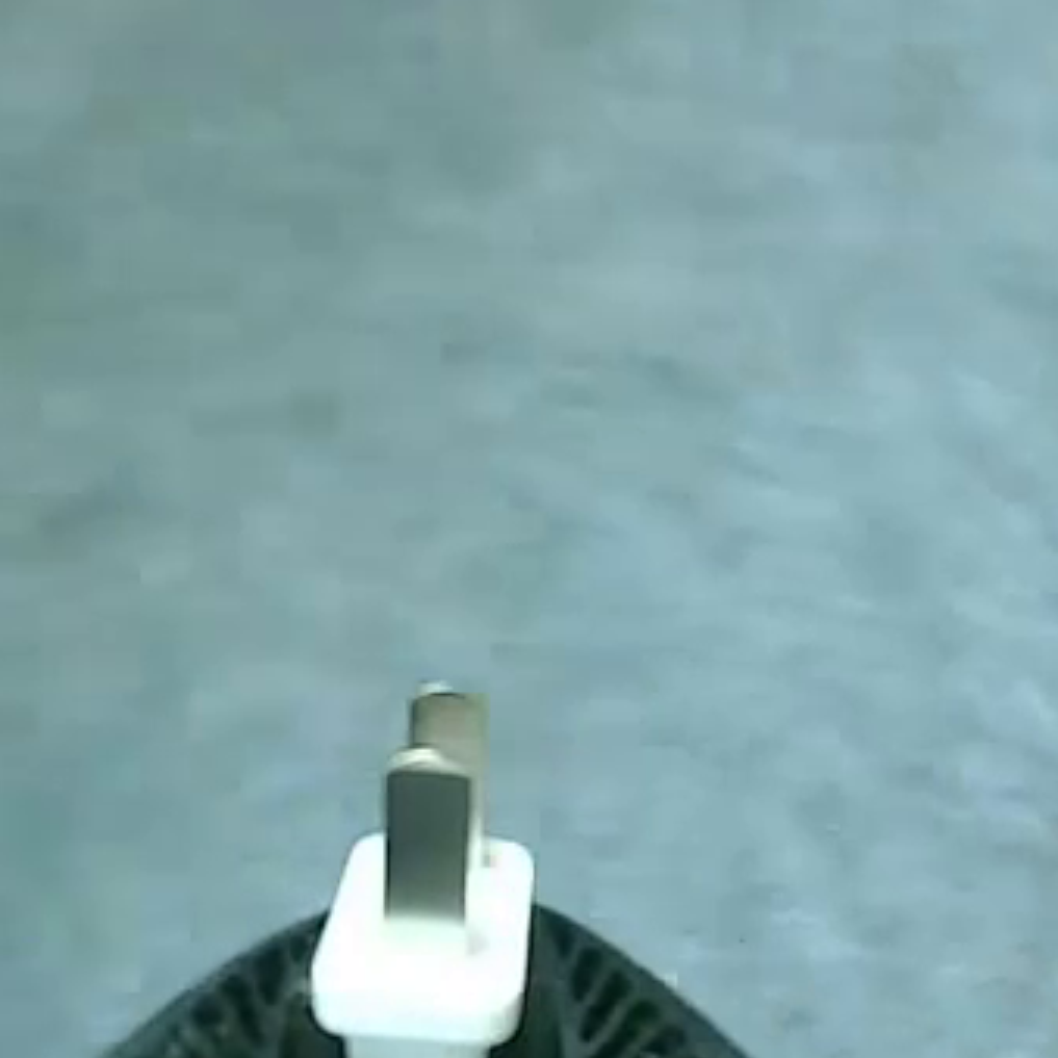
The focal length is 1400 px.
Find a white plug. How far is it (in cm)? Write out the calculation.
Position in the image: (416, 972)
Endpoints: (314, 978), (506, 1035)
Size in pixels = √((506 − 314)² + (1035 − 978)²) = 200 px
Actual size ≈ 1.6 cm
Depth = focal length × actual size ÷ size in pixels = 1400 × 1.6 ÷ 200 = 11.2 cm
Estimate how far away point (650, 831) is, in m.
0.23
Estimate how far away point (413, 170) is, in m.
0.22
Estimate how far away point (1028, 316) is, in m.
0.21
